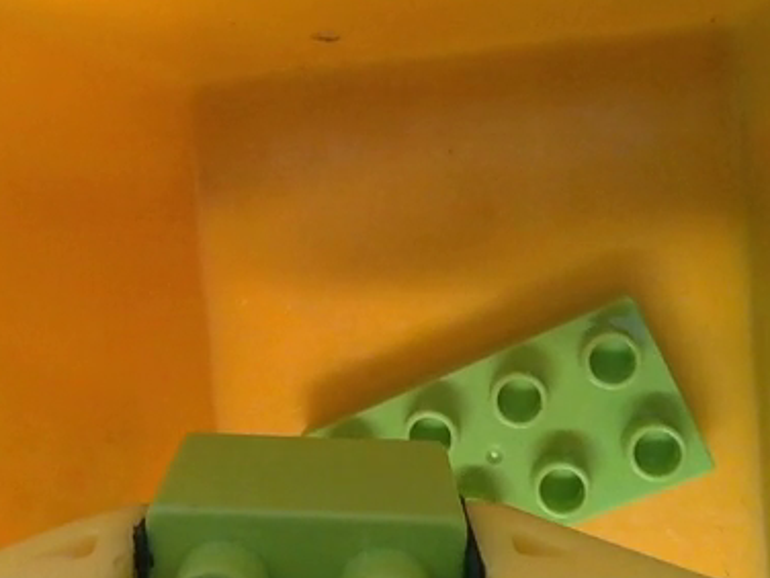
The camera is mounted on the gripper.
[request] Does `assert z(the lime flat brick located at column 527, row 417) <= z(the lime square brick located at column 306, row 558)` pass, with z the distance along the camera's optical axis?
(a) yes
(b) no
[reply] b
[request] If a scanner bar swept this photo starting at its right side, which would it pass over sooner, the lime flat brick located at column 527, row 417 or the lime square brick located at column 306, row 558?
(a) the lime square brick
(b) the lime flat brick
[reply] b
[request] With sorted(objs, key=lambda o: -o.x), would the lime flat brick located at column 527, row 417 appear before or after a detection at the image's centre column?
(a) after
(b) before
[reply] b
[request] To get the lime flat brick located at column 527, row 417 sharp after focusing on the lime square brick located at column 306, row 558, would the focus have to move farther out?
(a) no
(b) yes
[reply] b
